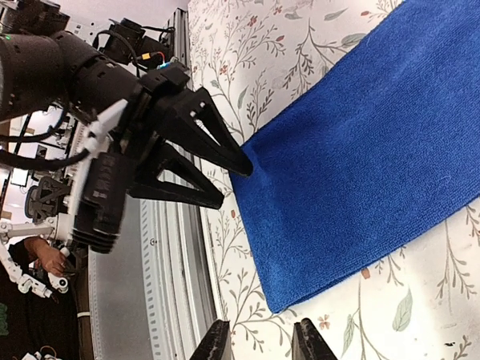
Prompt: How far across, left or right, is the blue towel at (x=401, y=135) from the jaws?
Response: 8.7 cm right

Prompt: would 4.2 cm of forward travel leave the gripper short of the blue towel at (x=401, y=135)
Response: Yes

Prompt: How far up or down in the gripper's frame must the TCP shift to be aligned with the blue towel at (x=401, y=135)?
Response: 5.4 cm up

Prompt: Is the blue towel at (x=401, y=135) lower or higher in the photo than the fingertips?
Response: Higher

